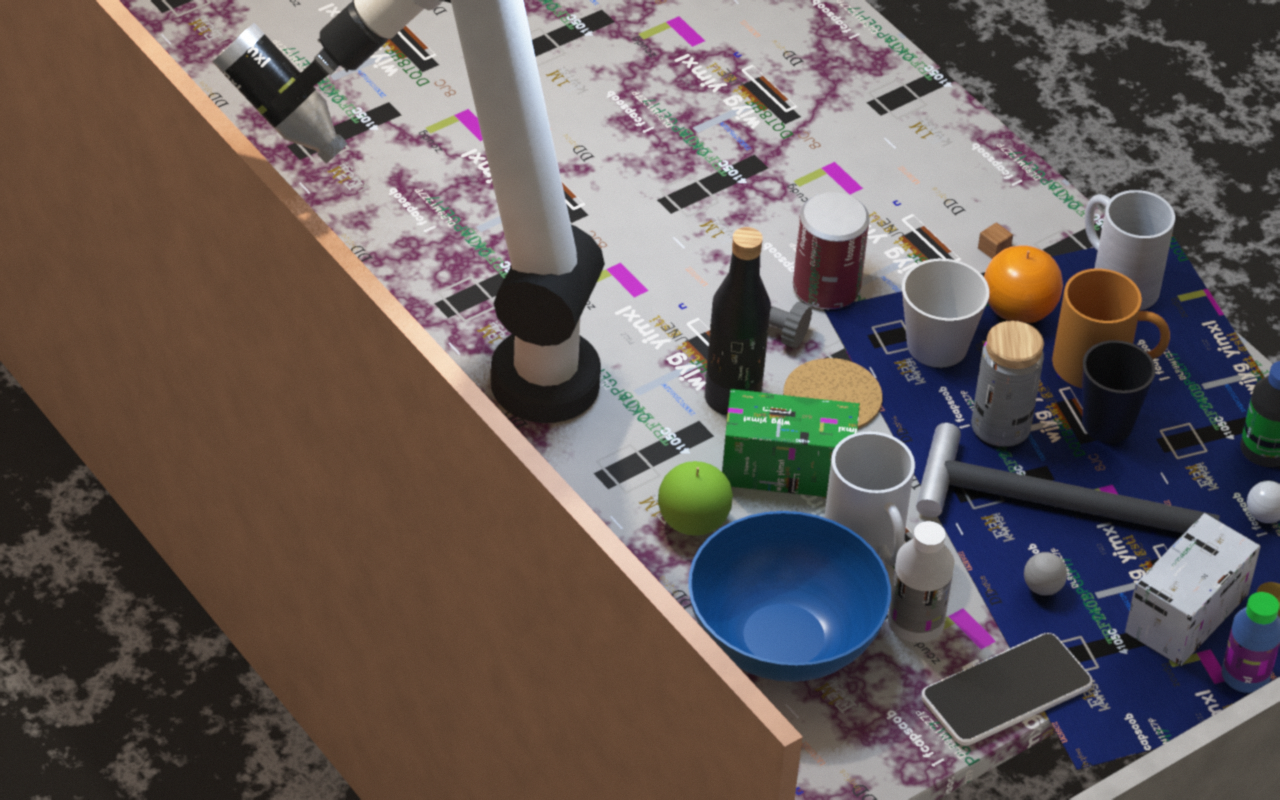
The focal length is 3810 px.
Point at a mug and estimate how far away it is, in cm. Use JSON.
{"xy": [1133, 238], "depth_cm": 402.1}
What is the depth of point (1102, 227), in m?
4.065
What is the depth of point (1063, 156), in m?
5.183
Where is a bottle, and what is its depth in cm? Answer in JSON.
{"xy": [921, 585], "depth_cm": 370.3}
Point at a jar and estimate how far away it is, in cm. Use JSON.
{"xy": [1008, 383], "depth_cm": 387.6}
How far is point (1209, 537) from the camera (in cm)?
377.7
